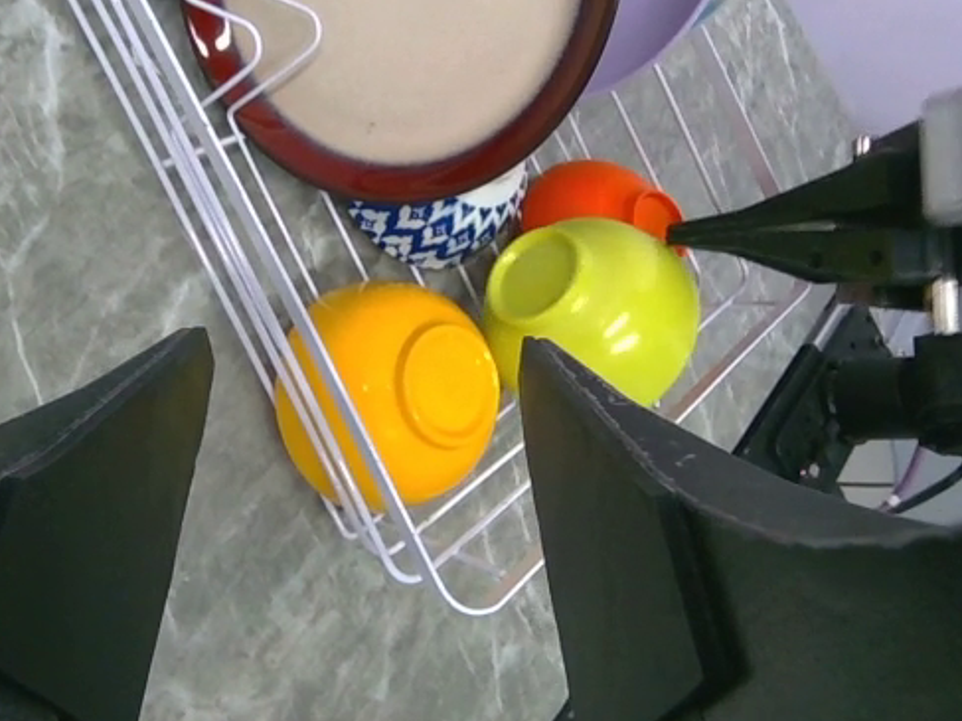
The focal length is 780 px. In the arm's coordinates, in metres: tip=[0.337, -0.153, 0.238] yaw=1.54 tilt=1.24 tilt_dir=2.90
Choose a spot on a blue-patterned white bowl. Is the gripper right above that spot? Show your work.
Blue-patterned white bowl: pixel (433, 236)
Where the gripper would land: (114, 430)
Gap right in the image ≈ 0.131 m
Gap up in the image ≈ 0.099 m
Image right, in the arm's axes = (cos(yaw), sin(yaw)) = (cos(1.54), sin(1.54)) = (0.031, 1.000)
Image up, in the arm's axes = (-sin(yaw), cos(yaw)) = (-1.000, 0.031)
Move = gap right · image right + gap up · image up = 0.131 · (0.031, 1.000) + 0.099 · (-1.000, 0.031) = (-0.095, 0.134) m
Target = tip + move = (0.337, -0.153) + (-0.095, 0.134) = (0.242, -0.019) m
Length of the move = √((-0.095)² + 0.134²) = 0.164 m
Lined up (within 0.02 m)? 0.164 ≥ 0.02, so no
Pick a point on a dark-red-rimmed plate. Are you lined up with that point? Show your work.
Dark-red-rimmed plate: pixel (210, 34)
Where the gripper would land: (114, 430)
Gap right in the image ≈ 0.013 m
Gap up in the image ≈ 0.180 m
Image right, in the arm's axes = (cos(yaw), sin(yaw)) = (cos(1.54), sin(1.54)) = (0.031, 1.000)
Image up, in the arm's axes = (-sin(yaw), cos(yaw)) = (-1.000, 0.031)
Move = gap right · image right + gap up · image up = 0.013 · (0.031, 1.000) + 0.180 · (-1.000, 0.031) = (-0.180, 0.019) m
Target = tip + move = (0.337, -0.153) + (-0.180, 0.019) = (0.157, -0.134) m
Length of the move = √((-0.180)² + 0.019²) = 0.181 m
Lined up (within 0.02 m)? 0.181 ≥ 0.02, so no
